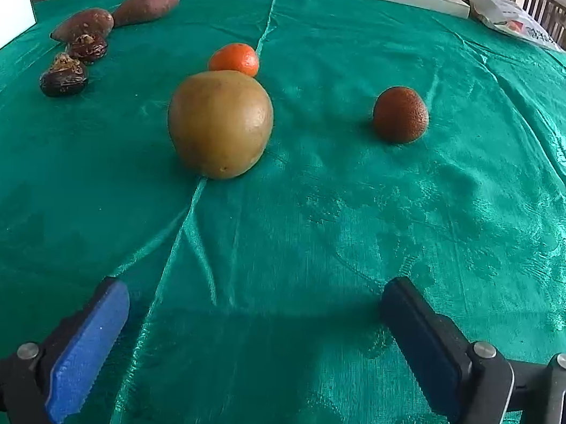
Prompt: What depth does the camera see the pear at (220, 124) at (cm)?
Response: Around 12.7 centimeters.

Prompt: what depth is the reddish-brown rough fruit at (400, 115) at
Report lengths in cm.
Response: Around 15.9 centimeters.

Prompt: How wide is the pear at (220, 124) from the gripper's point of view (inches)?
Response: Around 1.7 inches.

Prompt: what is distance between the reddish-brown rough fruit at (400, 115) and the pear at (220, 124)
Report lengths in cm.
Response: Around 9.7 centimeters.

